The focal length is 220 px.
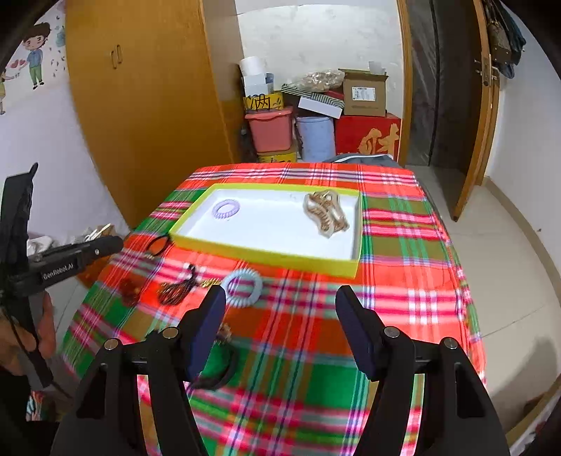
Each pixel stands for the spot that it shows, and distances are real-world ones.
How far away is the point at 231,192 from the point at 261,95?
2.398ft

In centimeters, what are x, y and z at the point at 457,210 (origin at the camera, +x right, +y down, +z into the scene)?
(106.6, -15.0, 95.5)

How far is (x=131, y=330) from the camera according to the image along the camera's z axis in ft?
0.725

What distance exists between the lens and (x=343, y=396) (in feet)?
0.497

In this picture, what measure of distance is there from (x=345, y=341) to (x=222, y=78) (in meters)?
0.912

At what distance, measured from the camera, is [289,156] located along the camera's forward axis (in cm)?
104.2

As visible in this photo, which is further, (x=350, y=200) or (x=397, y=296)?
(x=350, y=200)

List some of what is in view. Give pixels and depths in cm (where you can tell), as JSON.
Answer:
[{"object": "purple coil tie", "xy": [226, 209]}, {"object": "yellow tray", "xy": [267, 253], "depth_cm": 26.4}, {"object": "tabletop", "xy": [403, 280], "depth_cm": 23.2}]

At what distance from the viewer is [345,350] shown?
0.187 metres

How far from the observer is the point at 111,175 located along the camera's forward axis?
0.868m

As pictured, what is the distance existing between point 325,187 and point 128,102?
89.8 centimetres

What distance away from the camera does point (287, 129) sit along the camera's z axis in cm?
97.4

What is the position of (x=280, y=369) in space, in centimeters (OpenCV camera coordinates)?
(0.1, 13.1, 18.2)

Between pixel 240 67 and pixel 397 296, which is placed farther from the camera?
pixel 240 67

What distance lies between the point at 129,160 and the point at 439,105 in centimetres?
211.5

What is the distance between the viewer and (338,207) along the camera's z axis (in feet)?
0.953

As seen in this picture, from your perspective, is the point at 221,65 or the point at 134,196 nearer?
the point at 221,65

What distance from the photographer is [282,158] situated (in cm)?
103.6
